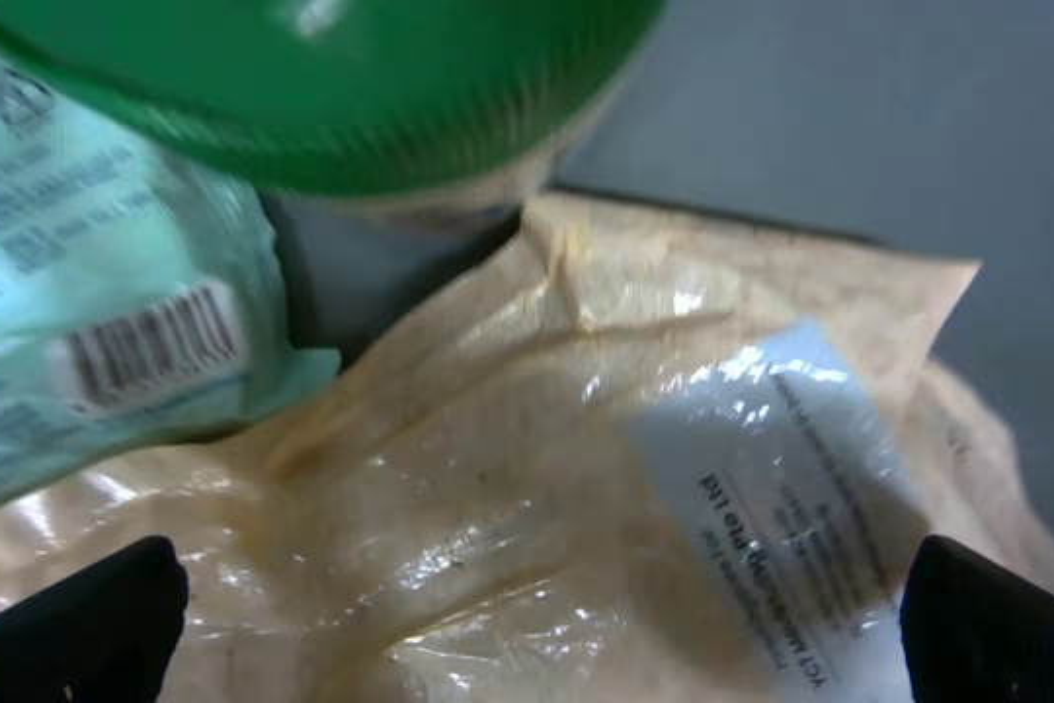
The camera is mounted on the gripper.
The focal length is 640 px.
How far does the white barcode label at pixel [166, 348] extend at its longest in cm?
The longest visible dimension of the white barcode label at pixel [166, 348] is 3.0 cm.

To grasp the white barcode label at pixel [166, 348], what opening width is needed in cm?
The breadth of the white barcode label at pixel [166, 348] is about 1.5 cm.

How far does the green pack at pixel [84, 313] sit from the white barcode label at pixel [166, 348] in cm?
A straight line from the white barcode label at pixel [166, 348] to the green pack at pixel [84, 313] would be 1.4 cm long.

